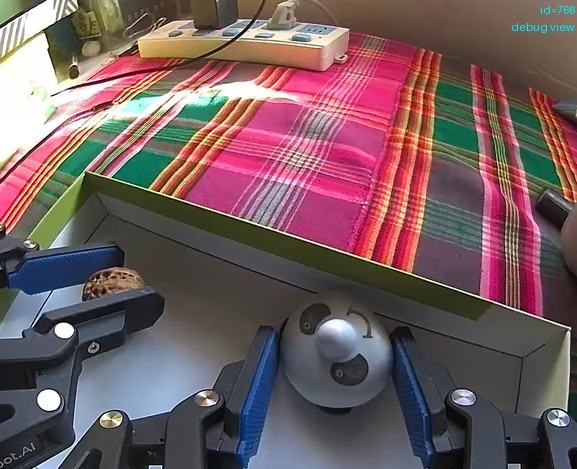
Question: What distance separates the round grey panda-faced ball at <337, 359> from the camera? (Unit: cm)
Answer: About 10.2 centimetres from the camera.

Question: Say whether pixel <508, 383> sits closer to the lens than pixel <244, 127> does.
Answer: Yes

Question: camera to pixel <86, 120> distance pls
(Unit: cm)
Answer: 25.9 centimetres from the camera.

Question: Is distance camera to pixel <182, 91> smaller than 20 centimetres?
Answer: No

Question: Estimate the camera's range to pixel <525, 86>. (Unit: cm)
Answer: About 28.9 centimetres.

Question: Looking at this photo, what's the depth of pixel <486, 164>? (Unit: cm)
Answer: 19.7 centimetres from the camera.

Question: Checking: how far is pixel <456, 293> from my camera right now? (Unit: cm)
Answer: Looks like 10.3 centimetres.

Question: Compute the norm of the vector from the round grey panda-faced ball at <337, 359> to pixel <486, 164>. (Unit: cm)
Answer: ~18.0 centimetres

